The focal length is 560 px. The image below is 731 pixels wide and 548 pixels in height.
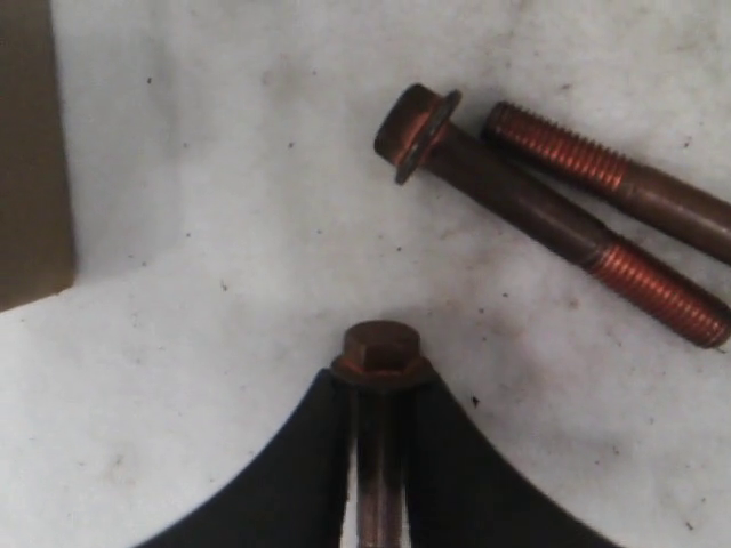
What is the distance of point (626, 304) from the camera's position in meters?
0.109

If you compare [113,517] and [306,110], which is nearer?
[306,110]

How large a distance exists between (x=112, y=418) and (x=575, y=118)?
0.404ft

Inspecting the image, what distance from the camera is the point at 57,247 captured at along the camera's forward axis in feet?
0.433

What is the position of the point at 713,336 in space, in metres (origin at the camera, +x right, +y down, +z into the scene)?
(0.060, 0.015, 0.098)

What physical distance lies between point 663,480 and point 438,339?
5.0 cm

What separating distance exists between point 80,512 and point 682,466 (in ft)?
0.451

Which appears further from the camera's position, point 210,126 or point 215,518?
point 210,126

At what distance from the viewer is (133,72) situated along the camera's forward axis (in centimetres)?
12.6

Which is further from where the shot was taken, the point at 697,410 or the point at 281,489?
the point at 697,410

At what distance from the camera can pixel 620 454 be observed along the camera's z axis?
4.40 inches

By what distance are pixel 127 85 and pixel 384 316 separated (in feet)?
0.252

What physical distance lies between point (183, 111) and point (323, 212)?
0.127 feet

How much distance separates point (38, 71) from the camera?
0.128m

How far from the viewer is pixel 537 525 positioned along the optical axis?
2.56 inches

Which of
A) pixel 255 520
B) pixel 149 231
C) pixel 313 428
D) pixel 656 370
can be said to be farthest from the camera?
pixel 149 231

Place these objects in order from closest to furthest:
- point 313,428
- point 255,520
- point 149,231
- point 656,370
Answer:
point 255,520
point 313,428
point 656,370
point 149,231

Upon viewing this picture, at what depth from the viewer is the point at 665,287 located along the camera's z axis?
0.324 ft

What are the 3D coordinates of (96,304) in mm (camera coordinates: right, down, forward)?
(-64, 13, 134)

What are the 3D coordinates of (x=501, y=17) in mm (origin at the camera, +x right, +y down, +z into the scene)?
(26, -44, 108)

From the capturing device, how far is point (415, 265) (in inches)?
4.59

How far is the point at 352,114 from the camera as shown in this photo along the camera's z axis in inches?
4.58
